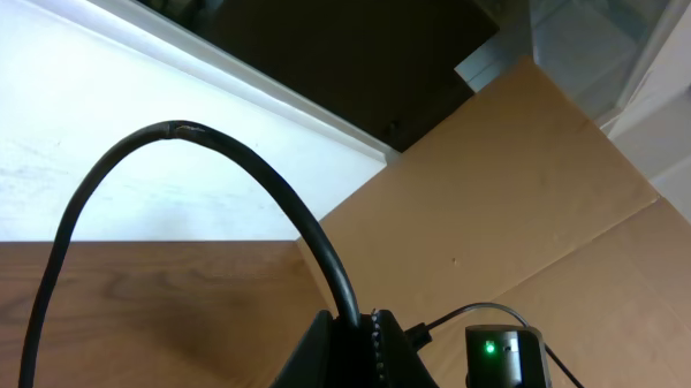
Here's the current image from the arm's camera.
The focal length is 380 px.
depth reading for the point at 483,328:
34.7cm
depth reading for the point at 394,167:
97.5cm
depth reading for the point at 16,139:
39.6cm
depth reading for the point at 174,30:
43.4cm
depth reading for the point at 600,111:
213.6cm
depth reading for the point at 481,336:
33.8cm
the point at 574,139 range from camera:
77.8cm
